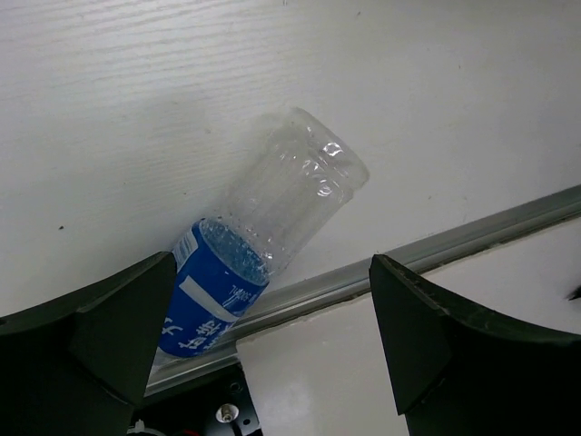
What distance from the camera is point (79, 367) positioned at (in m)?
0.082

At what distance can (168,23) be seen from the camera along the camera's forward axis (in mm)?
211

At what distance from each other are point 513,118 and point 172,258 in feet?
1.002

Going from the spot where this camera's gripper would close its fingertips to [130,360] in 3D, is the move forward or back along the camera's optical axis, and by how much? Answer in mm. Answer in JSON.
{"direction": "back", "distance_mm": 41}

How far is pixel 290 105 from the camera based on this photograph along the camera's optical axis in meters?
0.246

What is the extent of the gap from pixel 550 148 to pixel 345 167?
20.7 cm

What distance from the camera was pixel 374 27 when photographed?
0.246 metres

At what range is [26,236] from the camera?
0.223 metres

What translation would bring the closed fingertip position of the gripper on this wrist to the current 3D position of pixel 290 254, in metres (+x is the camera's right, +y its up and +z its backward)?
(0.011, -0.009, -0.129)

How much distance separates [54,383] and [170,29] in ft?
0.672

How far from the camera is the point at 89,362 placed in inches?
3.40

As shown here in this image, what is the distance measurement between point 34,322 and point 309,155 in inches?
8.24

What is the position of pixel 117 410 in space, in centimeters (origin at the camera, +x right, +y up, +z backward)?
(-4.7, -5.4, -10.1)

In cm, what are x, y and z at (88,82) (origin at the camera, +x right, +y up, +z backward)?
(-11.5, 8.2, -20.8)

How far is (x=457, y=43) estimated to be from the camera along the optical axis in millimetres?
267

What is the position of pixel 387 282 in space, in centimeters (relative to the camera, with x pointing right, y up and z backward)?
(3.7, -2.2, -12.6)

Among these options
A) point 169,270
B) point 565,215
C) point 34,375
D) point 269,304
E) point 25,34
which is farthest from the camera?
point 565,215

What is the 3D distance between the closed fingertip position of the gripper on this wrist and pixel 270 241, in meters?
0.116

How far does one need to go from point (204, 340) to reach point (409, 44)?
0.807ft

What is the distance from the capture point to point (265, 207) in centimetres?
25.9

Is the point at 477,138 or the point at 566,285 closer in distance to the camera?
the point at 477,138

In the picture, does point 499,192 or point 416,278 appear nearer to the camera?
point 416,278

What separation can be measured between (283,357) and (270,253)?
96 mm

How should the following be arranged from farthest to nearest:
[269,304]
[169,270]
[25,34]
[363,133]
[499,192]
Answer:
1. [499,192]
2. [269,304]
3. [363,133]
4. [25,34]
5. [169,270]

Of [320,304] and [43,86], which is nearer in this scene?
[43,86]

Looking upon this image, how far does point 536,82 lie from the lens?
11.71 inches

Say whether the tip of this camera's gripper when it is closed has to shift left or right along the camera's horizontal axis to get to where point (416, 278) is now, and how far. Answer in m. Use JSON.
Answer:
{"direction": "right", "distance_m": 0.047}
